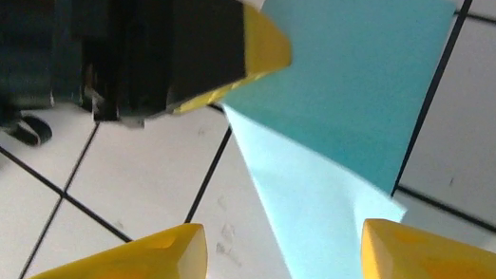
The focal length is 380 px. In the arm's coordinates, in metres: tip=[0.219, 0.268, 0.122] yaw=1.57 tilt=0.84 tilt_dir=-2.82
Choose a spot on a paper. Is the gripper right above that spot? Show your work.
Paper: at (359, 71)
Going straight down, the gripper lands at: (350, 234)
Gap right in the image: about 0.011 m
Gap up in the image: about 0.087 m
Image right, in the arm's axes = (cos(yaw), sin(yaw)) = (cos(1.57), sin(1.57)) = (0.001, 1.000)
Image up, in the arm's axes = (-sin(yaw), cos(yaw)) = (-1.000, 0.001)
Move = gap right * image right + gap up * image up = 0.011 * (0.001, 1.000) + 0.087 * (-1.000, 0.001) = (-0.087, 0.011) m
Goal = tip + move = (0.219, 0.268) + (-0.087, 0.011) = (0.132, 0.279) m
Length of the move = sqrt((-0.087)^2 + 0.011^2) = 0.088 m
Lined up (within 0.02 m)? 0.088 >= 0.02, so no
